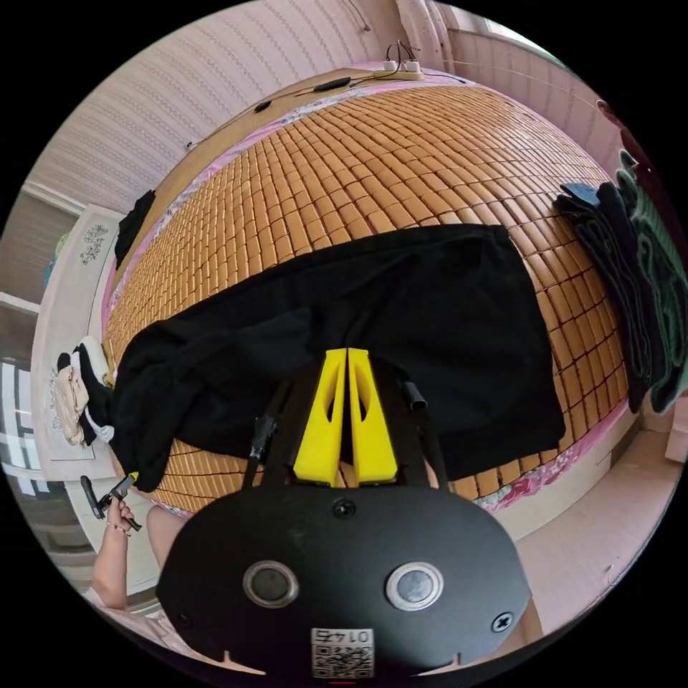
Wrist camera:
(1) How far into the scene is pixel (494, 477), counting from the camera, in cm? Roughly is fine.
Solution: 13 cm
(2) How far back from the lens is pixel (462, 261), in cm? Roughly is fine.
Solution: 17 cm
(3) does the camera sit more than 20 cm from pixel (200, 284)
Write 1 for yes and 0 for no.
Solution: 1
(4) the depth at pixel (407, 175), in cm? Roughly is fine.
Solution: 20 cm
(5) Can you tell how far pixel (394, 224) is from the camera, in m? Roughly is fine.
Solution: 0.19 m
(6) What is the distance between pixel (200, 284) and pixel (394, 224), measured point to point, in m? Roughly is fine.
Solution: 0.33 m
